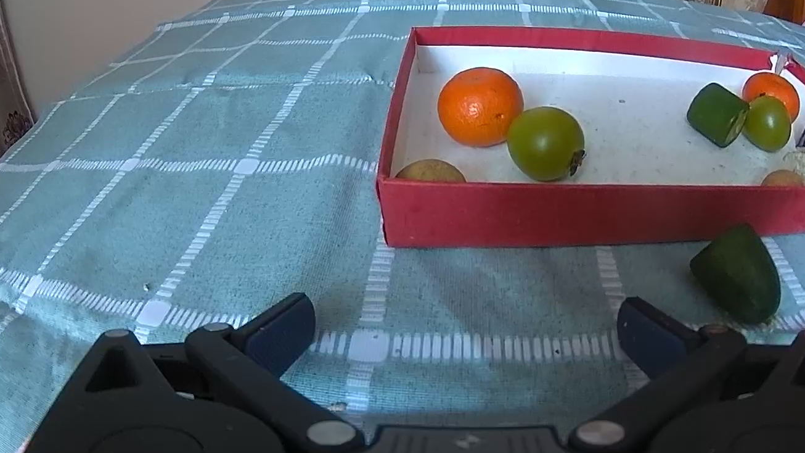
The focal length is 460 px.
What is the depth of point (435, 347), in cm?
14.5
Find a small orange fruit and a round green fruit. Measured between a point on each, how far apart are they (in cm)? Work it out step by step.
Small orange fruit: pixel (480, 100), depth ~ 21.9 cm
Round green fruit: pixel (545, 139), depth ~ 19.9 cm
Gap in the image plane ~ 3.5 cm
Depth gap = 21.9 - 19.9 = 2.0 cm
Total distance = sqrt(gap in the image plane**2 + depth gap**2) = sqrt(3.5**2 + 2.0**2) = 4.0 cm
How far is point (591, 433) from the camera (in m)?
0.061
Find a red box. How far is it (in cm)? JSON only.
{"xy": [624, 84], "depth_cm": 31.3}
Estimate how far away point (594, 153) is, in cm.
23.8
